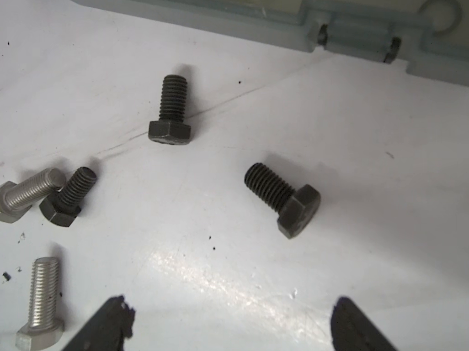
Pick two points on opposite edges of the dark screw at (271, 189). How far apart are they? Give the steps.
Real size: about 3.6 cm
Edges: (248, 170), (309, 220)
Apparent size = sqrt((309 - 248)^2 + (220 - 170)^2) = 79 px
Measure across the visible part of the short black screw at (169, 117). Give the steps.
Real size: about 3.6 cm
Edges: (169, 75), (169, 144)
Apparent size = 144 - 75 = 69 px
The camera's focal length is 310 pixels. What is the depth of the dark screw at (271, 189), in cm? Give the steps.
Distance from the camera = focal length * real size / apparent size = 310 * 3.6 / 79 = 14.1 cm
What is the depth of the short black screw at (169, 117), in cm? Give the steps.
Distance from the camera = focal length * real size / apparent size = 310 * 3.6 / 69 = 16.2 cm
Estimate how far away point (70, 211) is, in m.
0.194
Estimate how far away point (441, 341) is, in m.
0.127
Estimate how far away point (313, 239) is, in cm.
14.7
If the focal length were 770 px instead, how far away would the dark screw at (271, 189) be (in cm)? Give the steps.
Distance from the camera = focal length * real size / apparent size = 770 * 3.6 / 79 = 35.1 cm
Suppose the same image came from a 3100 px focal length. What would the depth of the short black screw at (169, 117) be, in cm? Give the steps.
Distance from the camera = focal length * real size / apparent size = 3100 * 3.6 / 69 = 161.7 cm
